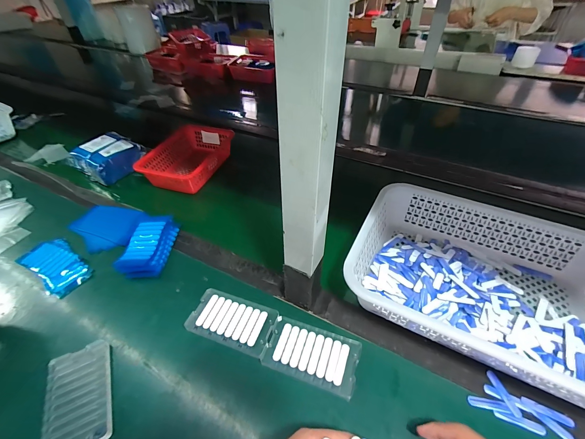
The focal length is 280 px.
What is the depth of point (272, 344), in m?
0.385
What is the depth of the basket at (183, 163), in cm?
70.4
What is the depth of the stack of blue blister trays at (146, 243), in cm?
51.0
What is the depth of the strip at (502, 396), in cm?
34.1
